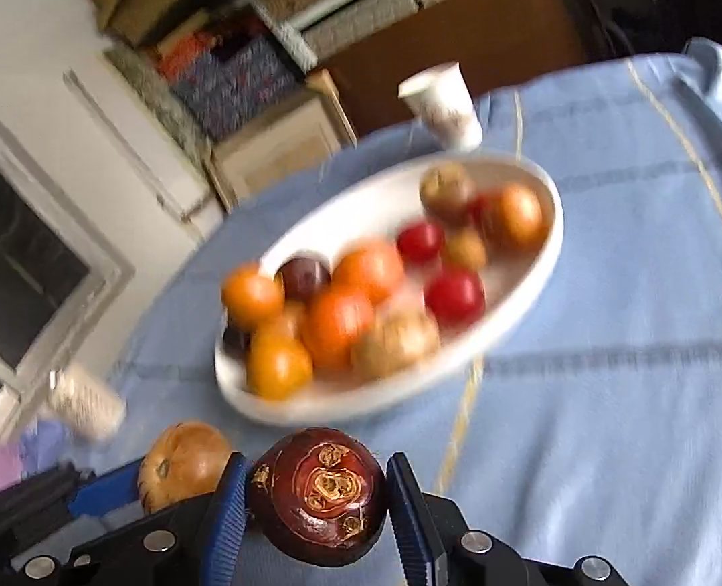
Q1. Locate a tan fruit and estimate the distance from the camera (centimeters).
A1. (184, 466), 13 cm

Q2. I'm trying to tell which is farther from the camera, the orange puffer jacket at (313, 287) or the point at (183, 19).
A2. I don't see the orange puffer jacket anywhere in the frame.

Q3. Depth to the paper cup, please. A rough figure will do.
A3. 40 cm

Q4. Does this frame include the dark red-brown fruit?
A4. yes

